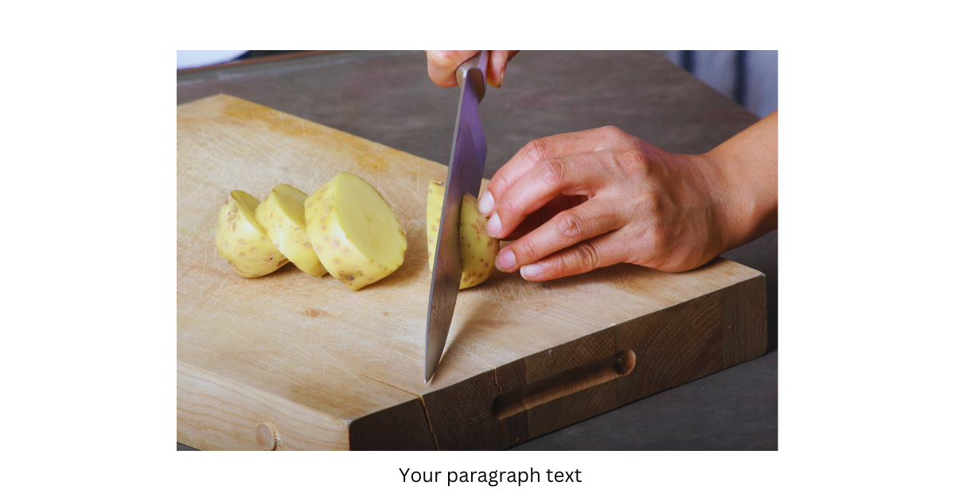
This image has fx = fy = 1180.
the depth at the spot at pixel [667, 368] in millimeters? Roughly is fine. 704 millimeters.
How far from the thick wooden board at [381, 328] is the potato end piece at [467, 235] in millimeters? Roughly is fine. 75 millimeters.
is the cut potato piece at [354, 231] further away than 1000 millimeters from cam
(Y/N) N.
